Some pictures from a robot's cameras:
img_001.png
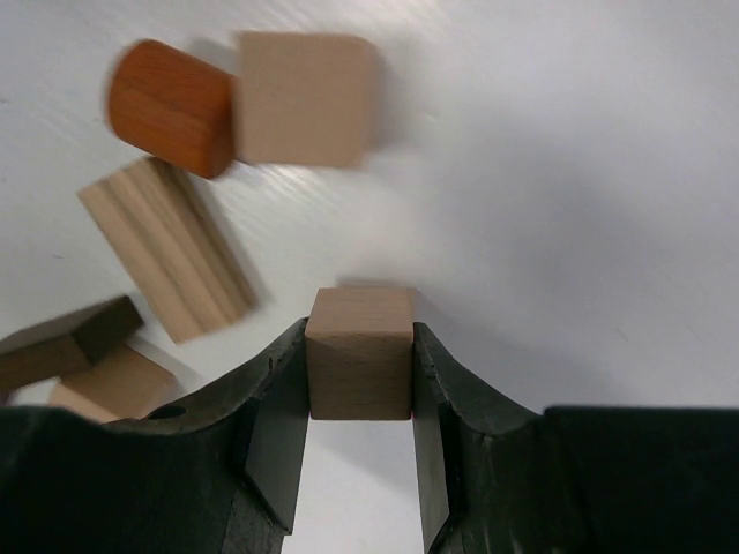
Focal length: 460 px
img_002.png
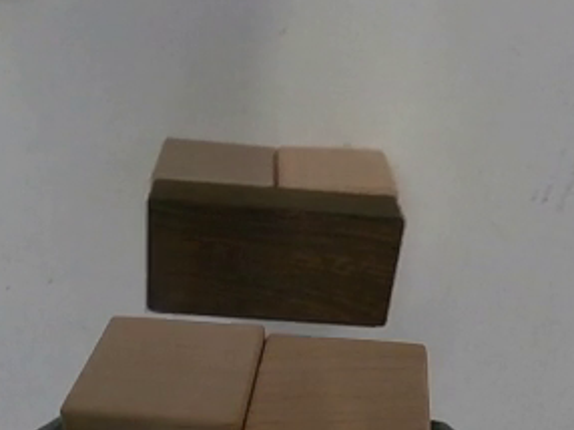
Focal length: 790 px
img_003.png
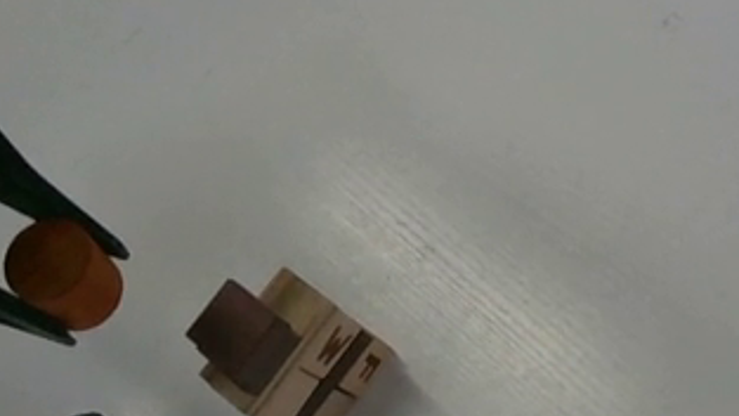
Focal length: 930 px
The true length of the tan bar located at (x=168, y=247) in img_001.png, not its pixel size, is 5.9 centimetres.
